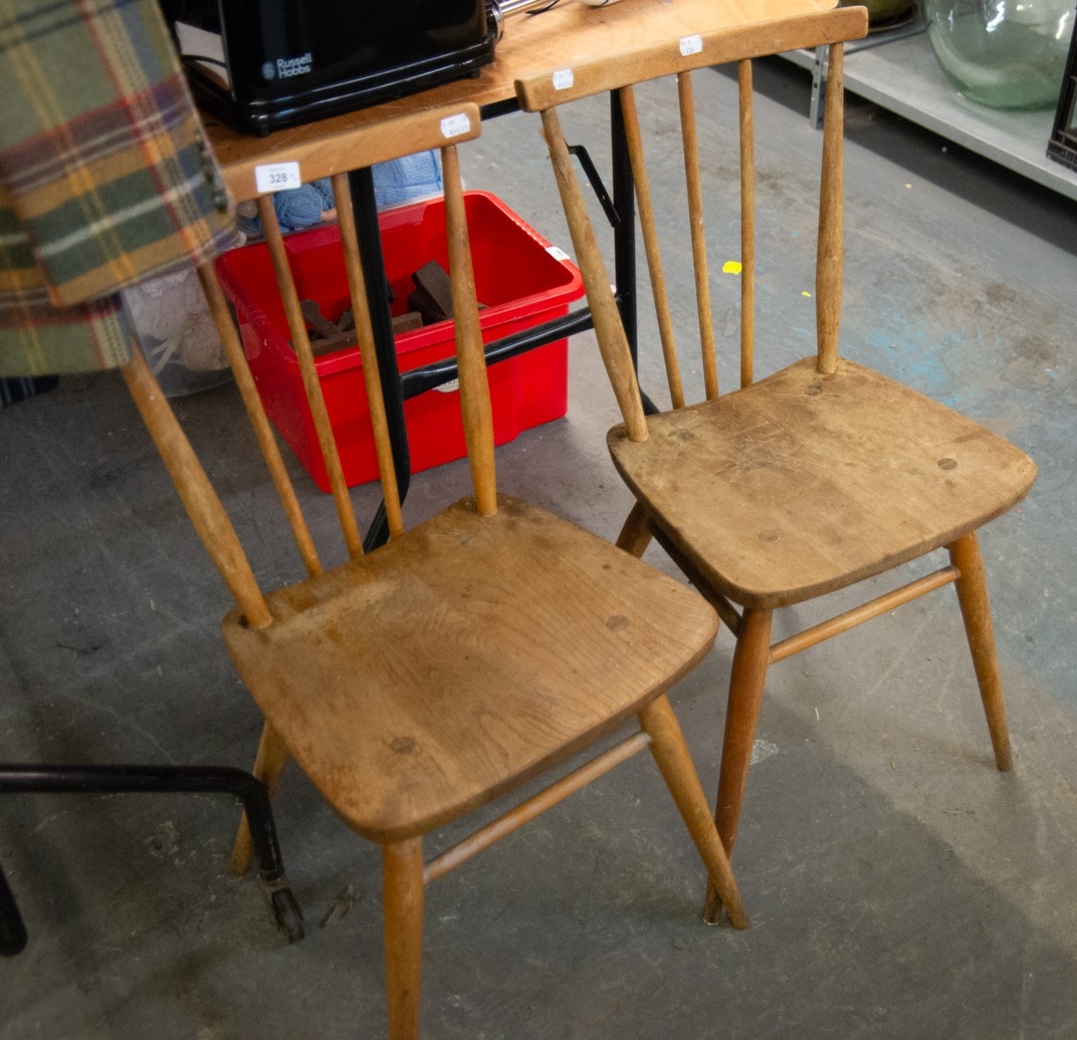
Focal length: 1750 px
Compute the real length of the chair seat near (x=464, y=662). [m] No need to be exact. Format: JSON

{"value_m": 0.4}

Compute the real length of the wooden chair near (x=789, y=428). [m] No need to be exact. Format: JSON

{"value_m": 0.8}

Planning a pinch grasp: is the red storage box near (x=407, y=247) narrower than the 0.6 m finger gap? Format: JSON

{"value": true}

